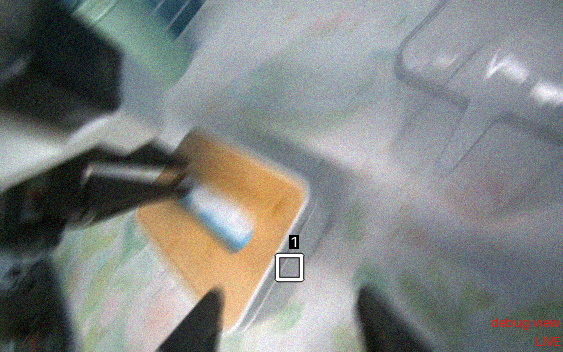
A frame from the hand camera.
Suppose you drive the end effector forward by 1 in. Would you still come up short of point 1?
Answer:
Yes
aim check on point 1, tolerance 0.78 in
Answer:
No
